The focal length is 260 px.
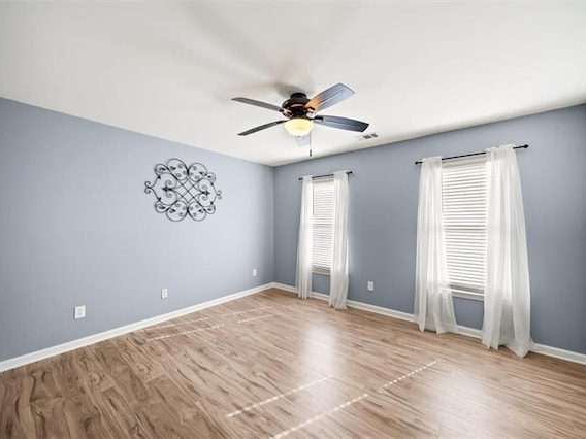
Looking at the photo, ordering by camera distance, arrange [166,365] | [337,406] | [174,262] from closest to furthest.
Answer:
[337,406] < [166,365] < [174,262]

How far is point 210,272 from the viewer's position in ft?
14.5

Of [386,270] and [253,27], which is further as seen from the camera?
[386,270]

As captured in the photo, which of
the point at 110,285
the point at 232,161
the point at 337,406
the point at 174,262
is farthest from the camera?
the point at 232,161

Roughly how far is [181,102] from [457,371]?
377cm

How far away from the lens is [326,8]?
4.93 ft

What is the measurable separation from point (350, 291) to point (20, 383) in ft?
13.0

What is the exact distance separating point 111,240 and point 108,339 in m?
1.18

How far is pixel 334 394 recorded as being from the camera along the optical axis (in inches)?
85.6

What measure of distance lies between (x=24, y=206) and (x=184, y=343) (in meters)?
2.17

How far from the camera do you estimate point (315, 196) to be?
16.3ft

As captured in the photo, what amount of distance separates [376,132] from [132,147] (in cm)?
321

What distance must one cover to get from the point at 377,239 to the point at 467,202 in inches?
51.8

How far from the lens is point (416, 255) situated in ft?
12.1

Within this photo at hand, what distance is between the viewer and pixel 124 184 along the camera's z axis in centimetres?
340

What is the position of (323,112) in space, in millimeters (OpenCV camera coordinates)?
(341, -1187, 2939)

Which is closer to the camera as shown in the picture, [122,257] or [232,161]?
[122,257]

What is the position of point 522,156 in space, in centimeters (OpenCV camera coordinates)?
(258, -71, 297)

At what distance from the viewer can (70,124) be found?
2.96 meters

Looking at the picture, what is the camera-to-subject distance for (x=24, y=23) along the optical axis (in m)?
1.62

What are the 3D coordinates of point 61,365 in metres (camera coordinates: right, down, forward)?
(-2.26, 1.43, 2.59)

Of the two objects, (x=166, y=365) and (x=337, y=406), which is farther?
(x=166, y=365)

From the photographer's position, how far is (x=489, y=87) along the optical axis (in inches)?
92.2
